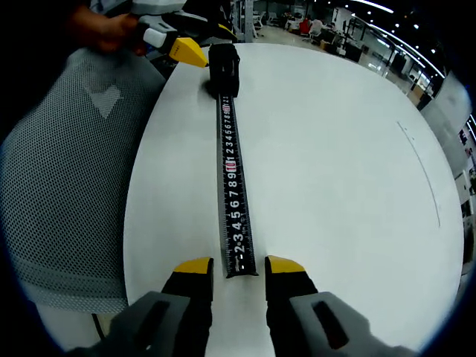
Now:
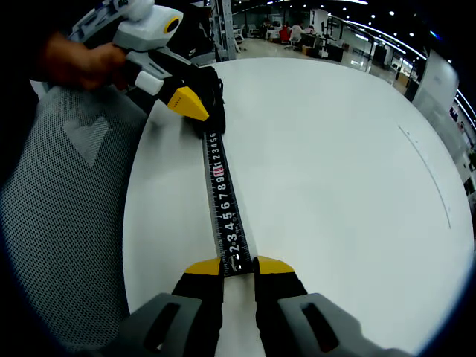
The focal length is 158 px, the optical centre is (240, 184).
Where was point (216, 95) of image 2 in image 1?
[235, 67]
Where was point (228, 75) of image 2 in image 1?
[244, 56]
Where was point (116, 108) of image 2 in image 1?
[136, 74]
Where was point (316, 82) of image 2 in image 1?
[327, 74]
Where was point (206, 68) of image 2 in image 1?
[225, 45]
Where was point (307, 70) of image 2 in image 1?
[320, 62]
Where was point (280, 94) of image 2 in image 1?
[291, 79]
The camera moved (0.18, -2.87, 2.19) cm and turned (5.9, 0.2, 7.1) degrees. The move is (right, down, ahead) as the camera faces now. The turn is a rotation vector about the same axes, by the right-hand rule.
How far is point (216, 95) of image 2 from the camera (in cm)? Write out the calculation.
In image 1: (235, 67)
Lens distortion: too large to triangulate
Depth by eye ≈ 17.1 cm
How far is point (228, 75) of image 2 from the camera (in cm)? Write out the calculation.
In image 1: (244, 56)
Lens distortion: too large to triangulate
Depth by eye ≈ 33.8 cm
